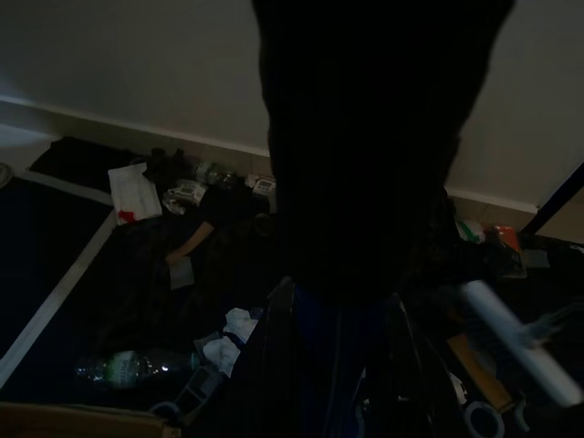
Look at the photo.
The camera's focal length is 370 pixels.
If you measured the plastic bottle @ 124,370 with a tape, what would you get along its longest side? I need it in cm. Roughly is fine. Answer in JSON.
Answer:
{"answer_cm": 20}
